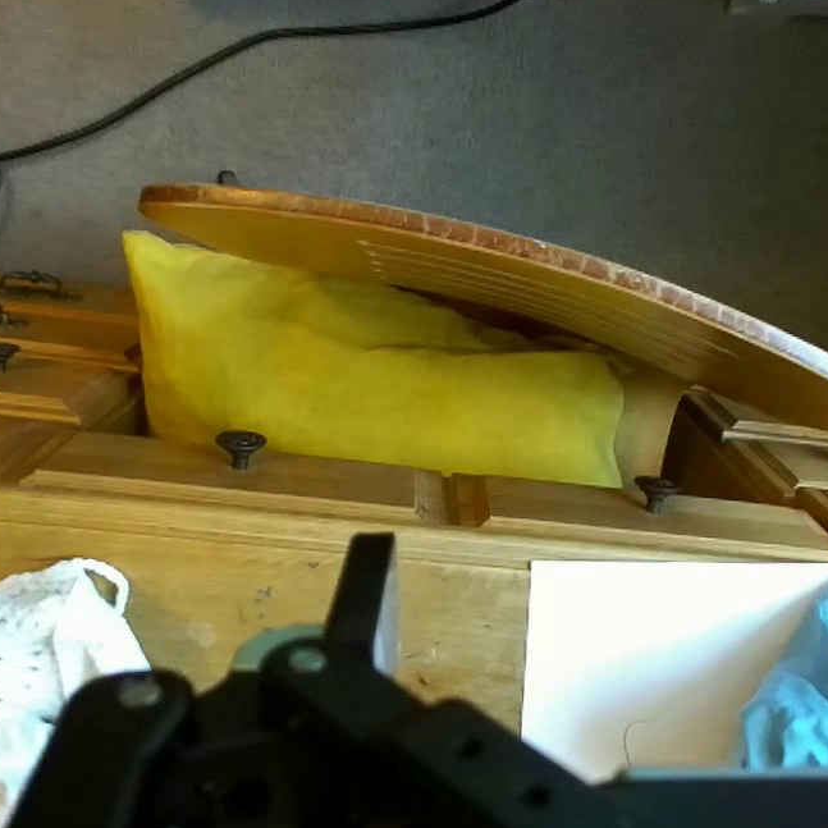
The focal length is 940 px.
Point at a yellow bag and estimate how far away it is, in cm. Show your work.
Pixel: (321, 360)
Opposite edges: (141, 332), (615, 436)
Apparent size = √((615 − 141)² + (436 − 332)²) = 485 px
Real size ≈ 36.7 cm
Depth = focal length × real size / apparent size = 940 × 36.7 / 485 = 71.1 cm
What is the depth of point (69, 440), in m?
0.59
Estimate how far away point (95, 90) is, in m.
1.11
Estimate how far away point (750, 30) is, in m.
1.12
